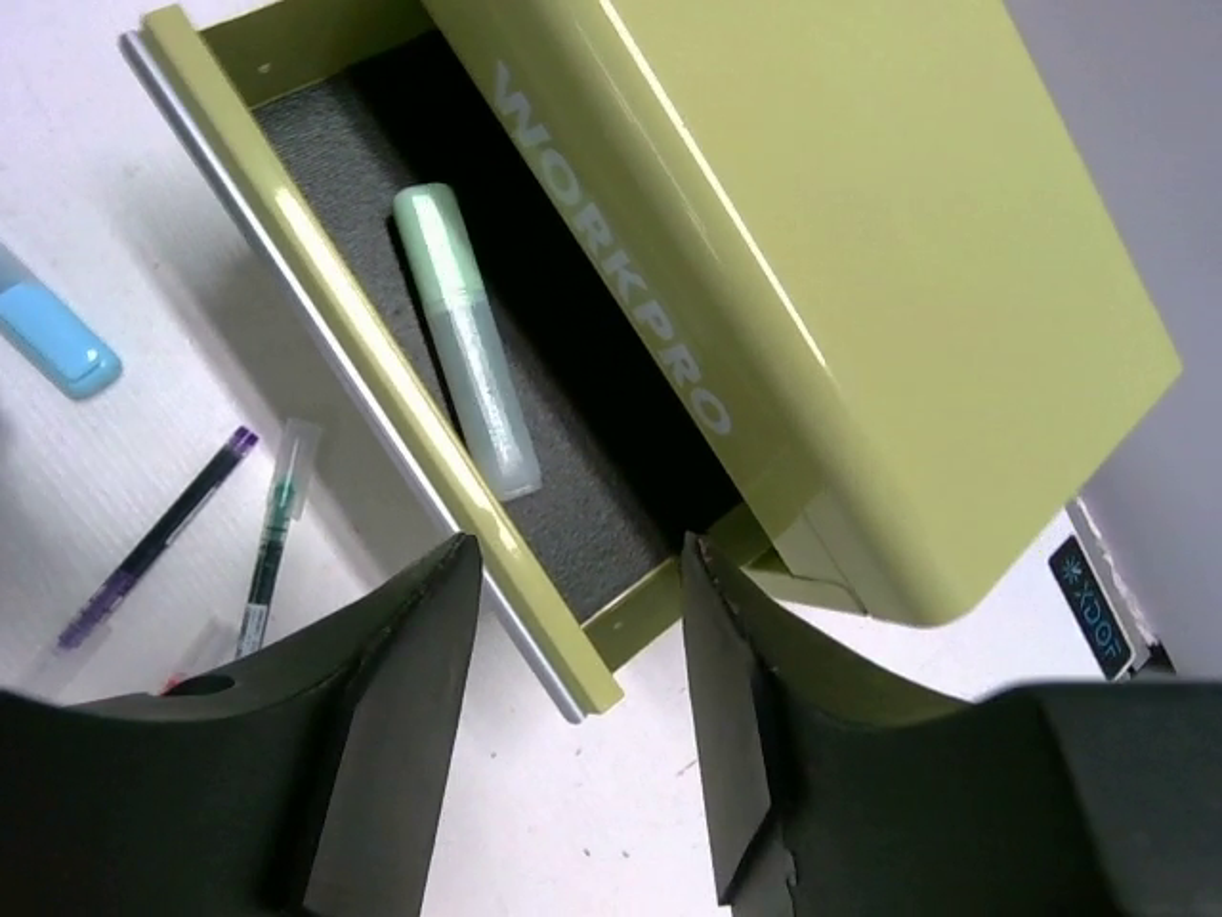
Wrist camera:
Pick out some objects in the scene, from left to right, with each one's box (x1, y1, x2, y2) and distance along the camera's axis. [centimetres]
- blue highlighter: [0, 245, 122, 399]; 29.2 cm
- green metal toolbox: [124, 0, 1178, 720]; 20.4 cm
- green pen: [235, 418, 321, 659]; 33.7 cm
- green glue stick: [393, 183, 542, 502]; 27.0 cm

